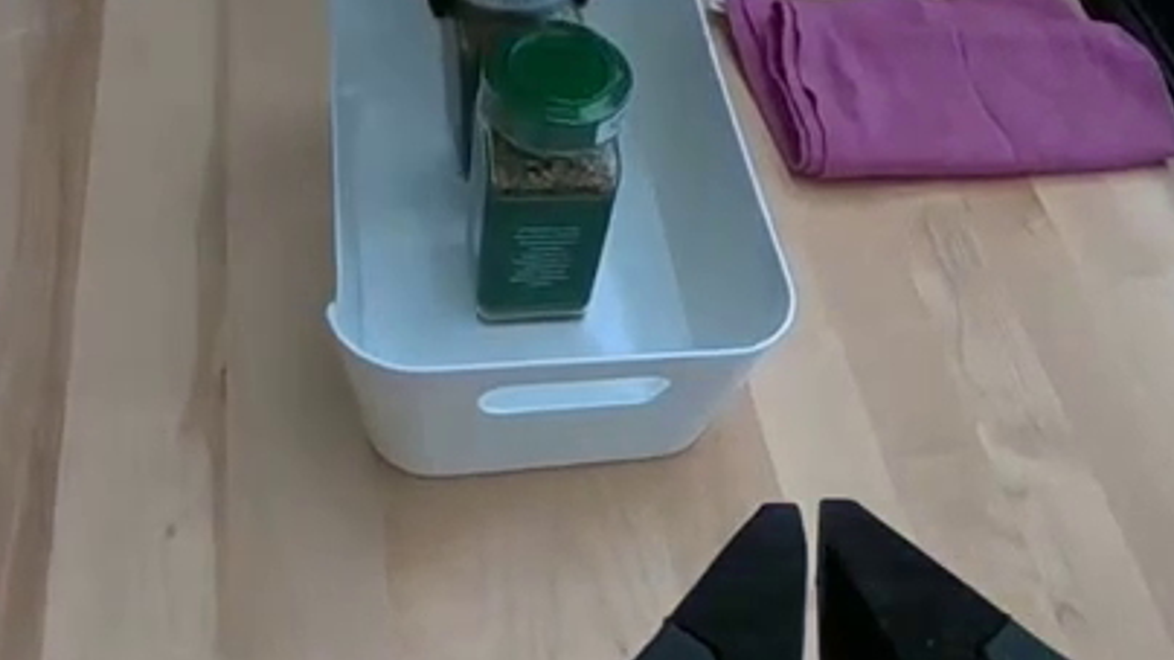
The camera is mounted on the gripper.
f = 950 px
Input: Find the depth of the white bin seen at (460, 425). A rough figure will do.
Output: Close to 29cm.
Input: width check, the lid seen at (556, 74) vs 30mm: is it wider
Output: yes
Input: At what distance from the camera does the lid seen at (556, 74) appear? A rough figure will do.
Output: 28cm.
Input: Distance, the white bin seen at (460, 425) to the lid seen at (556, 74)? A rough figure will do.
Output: Around 11cm.
